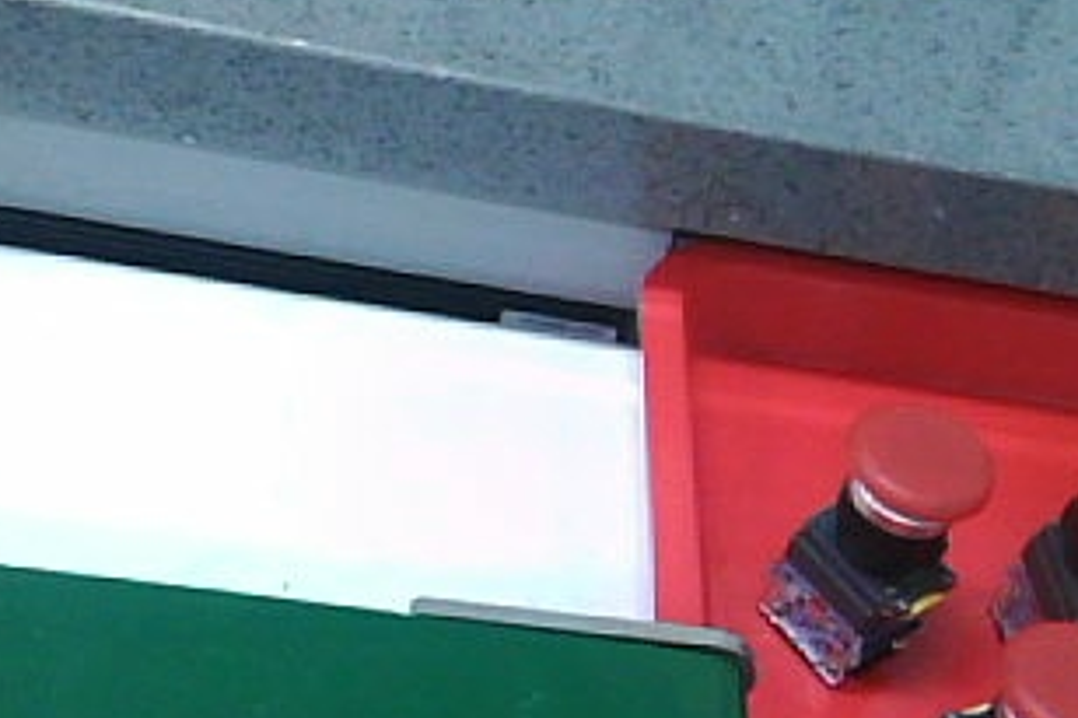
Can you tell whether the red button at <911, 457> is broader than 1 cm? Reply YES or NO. YES
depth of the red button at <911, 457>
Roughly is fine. The red button at <911, 457> appears at a camera distance of 17 in.
